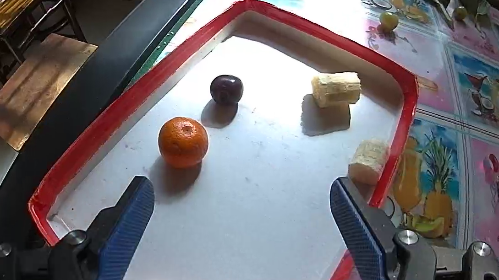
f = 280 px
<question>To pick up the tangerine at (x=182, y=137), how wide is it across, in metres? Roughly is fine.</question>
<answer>roughly 0.03 metres</answer>
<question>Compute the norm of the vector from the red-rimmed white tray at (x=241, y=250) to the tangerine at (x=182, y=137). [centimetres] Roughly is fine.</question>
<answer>roughly 9 centimetres</answer>
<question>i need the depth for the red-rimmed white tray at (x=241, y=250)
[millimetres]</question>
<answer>roughly 169 millimetres</answer>
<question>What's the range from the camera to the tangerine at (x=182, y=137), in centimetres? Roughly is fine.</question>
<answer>roughly 18 centimetres</answer>
